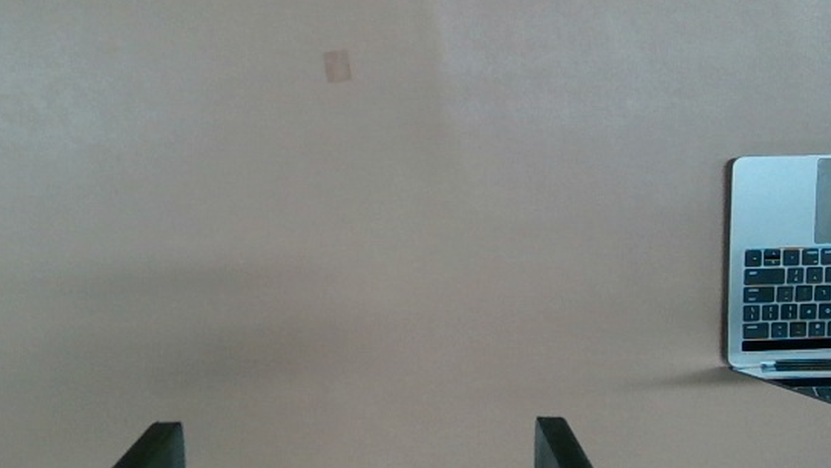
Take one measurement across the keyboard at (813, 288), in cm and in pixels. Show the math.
Real span ~ 10.4 cm
Opposite edges: (812, 247), (815, 348)
Apparent span = sqrt((815 - 812)**2 + (348 - 247)**2) = 101 px
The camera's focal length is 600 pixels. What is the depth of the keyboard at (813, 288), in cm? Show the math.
Distance = focal length * real span / apparent span = 600 * 10.4 / 101 = 61.8 cm
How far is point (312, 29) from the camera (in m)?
0.563
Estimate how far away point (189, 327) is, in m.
0.596
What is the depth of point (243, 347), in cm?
59.8
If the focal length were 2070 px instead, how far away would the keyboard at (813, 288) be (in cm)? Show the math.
Distance = focal length * real span / apparent span = 2070 * 10.4 / 101 = 213.1 cm
